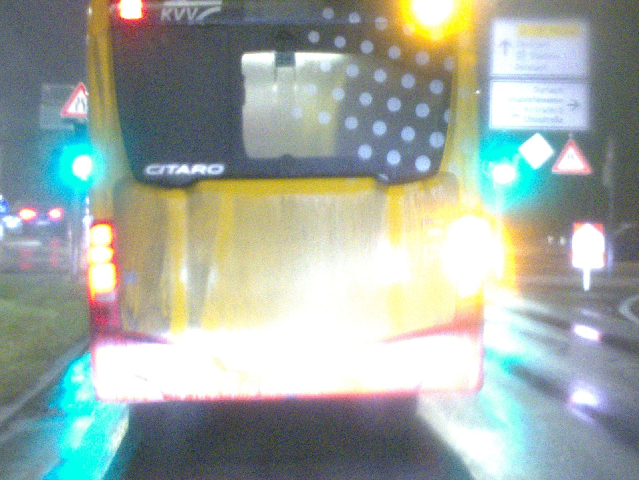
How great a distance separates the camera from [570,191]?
81.5 feet

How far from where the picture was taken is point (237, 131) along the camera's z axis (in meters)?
8.08

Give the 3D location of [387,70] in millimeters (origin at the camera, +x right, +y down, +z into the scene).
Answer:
(407, -998, 8125)

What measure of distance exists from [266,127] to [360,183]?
0.64 metres

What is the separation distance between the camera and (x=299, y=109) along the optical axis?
26.5 ft

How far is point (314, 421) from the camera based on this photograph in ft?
26.8

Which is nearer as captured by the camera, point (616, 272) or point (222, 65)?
point (222, 65)

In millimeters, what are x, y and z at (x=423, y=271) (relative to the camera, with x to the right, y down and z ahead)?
(622, 186, 8155)

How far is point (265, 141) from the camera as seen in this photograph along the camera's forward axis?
8.09m

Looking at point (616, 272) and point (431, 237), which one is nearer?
point (431, 237)

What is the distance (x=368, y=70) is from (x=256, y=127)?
0.74 m

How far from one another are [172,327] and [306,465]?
3.89 feet

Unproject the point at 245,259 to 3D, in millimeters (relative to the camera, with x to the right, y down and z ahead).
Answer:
(-438, 112, 8095)

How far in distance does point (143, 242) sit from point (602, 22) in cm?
2439

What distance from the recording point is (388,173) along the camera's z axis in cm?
818

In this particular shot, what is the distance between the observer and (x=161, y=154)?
319 inches

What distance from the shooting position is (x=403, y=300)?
818 centimetres

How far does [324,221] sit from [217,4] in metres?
1.42

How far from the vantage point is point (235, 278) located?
808cm

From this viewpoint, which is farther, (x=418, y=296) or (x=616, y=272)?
(x=616, y=272)

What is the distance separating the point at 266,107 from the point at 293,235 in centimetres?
77
